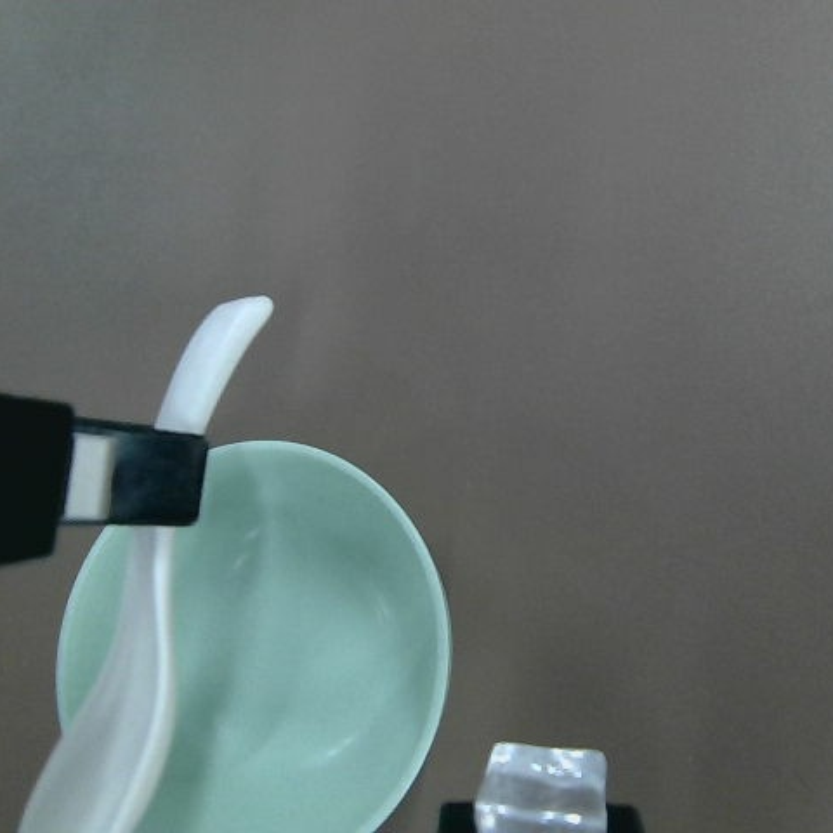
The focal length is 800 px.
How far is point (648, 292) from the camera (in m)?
0.307
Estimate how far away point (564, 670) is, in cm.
28.0
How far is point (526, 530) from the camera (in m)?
0.296
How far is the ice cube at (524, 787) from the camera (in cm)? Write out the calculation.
Real span ≈ 2.1 cm
Edge pixels: (479, 787), (604, 787)
Span in pixels = 604 - 479 = 125 px
Depth = focal length · real span / span in pixels = 800 · 2.1 / 125 = 13.4 cm
